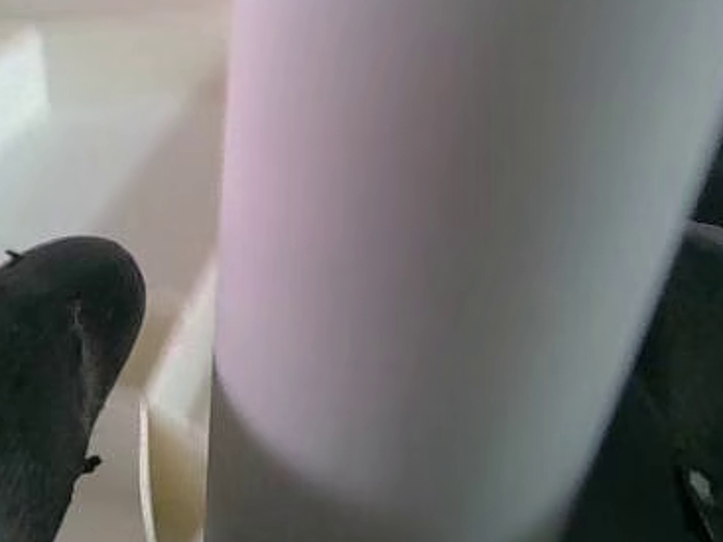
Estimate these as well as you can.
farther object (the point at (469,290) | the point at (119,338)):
The point at (119,338)
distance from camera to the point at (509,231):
6 cm
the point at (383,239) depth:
6 cm
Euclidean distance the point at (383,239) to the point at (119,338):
4 cm
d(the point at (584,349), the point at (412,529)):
2 cm
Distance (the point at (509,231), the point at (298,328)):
2 cm
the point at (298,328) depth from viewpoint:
7 cm
